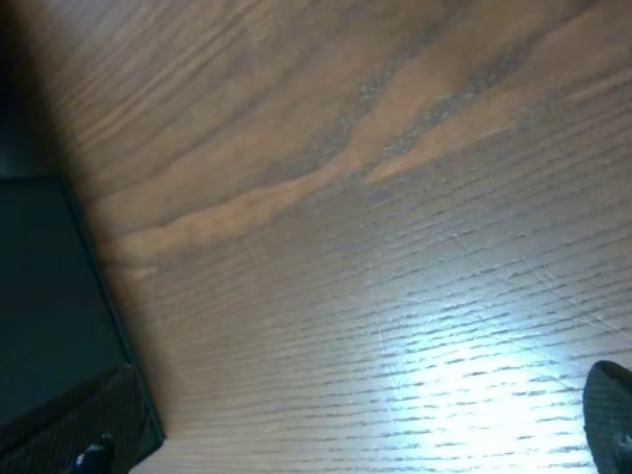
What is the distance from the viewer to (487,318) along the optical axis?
15.8 centimetres

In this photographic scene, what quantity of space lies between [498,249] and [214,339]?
156mm

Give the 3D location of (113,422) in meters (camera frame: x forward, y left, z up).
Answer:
(0.091, 0.039, -0.036)

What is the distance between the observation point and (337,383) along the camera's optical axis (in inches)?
8.03

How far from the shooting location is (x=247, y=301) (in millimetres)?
225

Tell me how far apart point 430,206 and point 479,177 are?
2.0cm

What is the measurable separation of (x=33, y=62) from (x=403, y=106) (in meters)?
0.24

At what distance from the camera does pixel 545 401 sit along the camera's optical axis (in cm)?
15.2

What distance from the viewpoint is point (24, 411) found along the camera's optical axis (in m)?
0.24

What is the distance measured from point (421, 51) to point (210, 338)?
176 millimetres

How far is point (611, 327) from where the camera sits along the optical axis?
0.445 ft

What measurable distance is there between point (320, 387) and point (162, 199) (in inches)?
4.92

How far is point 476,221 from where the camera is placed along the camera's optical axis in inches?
6.03

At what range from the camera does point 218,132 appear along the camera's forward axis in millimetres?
212

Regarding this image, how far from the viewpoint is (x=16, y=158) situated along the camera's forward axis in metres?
0.32

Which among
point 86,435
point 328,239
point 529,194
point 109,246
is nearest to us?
point 86,435

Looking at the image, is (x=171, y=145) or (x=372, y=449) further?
(x=171, y=145)

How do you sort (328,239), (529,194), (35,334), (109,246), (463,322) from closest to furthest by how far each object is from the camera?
(529,194), (463,322), (328,239), (35,334), (109,246)

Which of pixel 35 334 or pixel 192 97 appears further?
pixel 35 334

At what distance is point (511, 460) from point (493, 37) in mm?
150

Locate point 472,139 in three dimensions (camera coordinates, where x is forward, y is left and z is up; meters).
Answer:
(0.148, -0.052, 0.032)

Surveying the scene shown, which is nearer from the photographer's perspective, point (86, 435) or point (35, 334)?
point (86, 435)

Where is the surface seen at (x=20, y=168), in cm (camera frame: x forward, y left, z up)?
(32.1, 19.6, 4.6)
